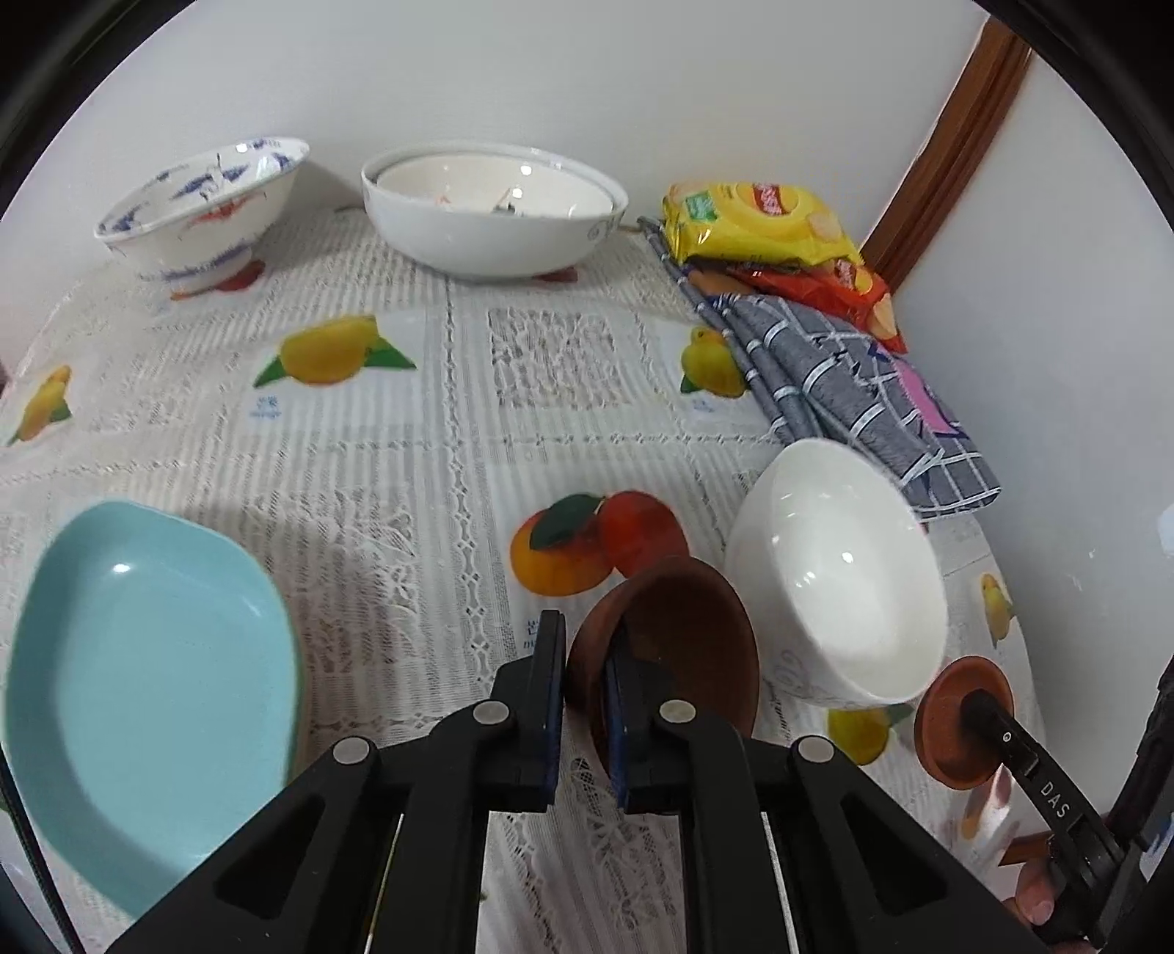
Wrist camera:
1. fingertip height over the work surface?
The tips are 4.1cm up.
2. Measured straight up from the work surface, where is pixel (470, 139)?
Its height is 6.5cm.
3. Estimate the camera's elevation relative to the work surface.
The camera is at 16.5cm.
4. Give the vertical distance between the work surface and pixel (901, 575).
Its height is 4.2cm.
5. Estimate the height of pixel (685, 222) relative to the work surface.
Its height is 5.0cm.
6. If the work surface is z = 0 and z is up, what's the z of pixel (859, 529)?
Its height is 3.5cm.
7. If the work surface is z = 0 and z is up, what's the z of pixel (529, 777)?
It's 8.8cm up.
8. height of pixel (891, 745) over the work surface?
It's 0.0cm up.
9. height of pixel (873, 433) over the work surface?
Its height is 5.6cm.
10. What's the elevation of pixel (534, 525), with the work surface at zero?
It's 0.0cm up.
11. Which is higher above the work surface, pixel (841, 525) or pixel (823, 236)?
It's pixel (823, 236).
